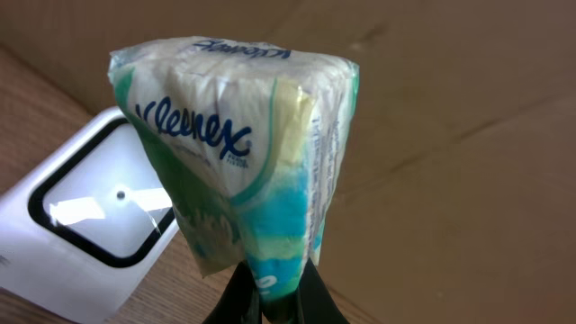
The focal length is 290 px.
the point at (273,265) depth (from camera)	0.067 metres.
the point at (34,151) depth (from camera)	0.227 metres.
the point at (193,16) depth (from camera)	0.193 metres.
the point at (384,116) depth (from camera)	0.205 metres.
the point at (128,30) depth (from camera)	0.212 metres.
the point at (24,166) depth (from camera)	0.219 metres.
